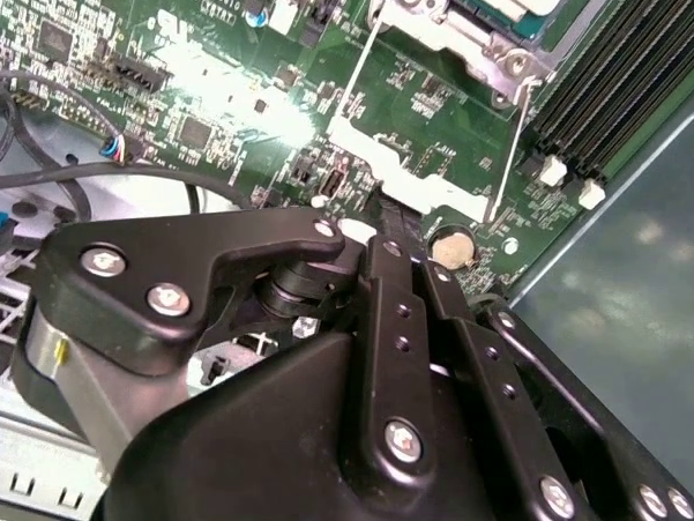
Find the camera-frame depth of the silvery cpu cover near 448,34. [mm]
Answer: 157 millimeters
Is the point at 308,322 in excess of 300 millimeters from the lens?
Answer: no
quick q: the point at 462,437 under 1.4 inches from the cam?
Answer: no
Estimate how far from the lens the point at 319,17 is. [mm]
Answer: 150 millimeters
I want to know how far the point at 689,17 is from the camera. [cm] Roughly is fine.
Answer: 16 centimeters
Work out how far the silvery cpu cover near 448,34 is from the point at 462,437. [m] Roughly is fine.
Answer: 0.14 meters
